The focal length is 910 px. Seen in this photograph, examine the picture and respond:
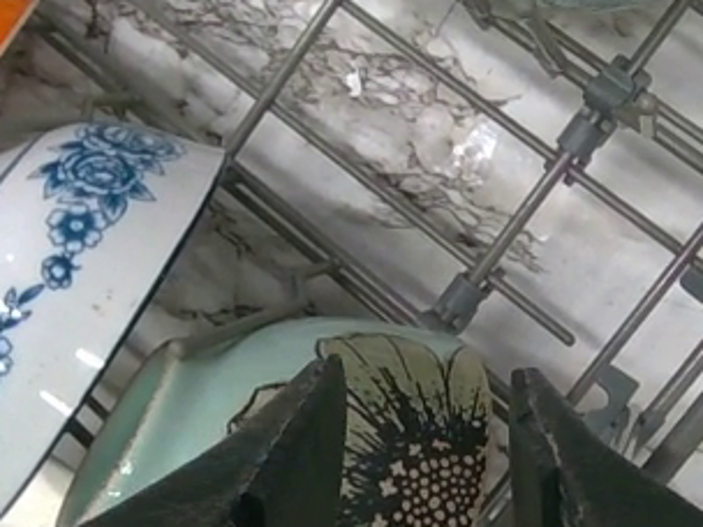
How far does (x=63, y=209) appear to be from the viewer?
0.704 ft

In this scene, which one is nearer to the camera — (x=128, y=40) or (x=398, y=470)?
(x=398, y=470)

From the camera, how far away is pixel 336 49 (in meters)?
0.322

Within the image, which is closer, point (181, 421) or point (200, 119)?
point (181, 421)

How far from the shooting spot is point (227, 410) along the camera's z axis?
0.190 metres

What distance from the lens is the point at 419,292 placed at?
30.9cm

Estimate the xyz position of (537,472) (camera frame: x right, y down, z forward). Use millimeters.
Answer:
(21, 23, 98)

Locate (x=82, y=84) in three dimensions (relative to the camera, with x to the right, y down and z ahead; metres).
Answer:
(-0.101, -0.068, 0.358)

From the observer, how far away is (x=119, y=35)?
13.91 inches

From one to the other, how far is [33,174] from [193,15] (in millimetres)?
142

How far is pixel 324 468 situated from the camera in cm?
12.6

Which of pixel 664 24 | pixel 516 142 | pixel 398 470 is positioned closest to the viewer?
pixel 398 470

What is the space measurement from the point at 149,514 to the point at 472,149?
0.759 ft

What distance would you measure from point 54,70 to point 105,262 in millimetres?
180

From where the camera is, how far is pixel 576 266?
0.953 ft

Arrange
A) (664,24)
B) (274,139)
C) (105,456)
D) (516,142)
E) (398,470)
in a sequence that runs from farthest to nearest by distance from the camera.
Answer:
(274,139) → (516,142) → (664,24) → (105,456) → (398,470)

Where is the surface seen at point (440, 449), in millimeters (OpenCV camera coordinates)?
(18, 38, 185)

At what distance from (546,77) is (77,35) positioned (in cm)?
18.1

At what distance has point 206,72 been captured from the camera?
0.341 m

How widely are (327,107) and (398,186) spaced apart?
0.128 feet

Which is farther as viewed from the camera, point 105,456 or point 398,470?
point 105,456

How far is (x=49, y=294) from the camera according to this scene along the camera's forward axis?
0.681 feet

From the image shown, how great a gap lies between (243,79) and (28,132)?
9.2 cm
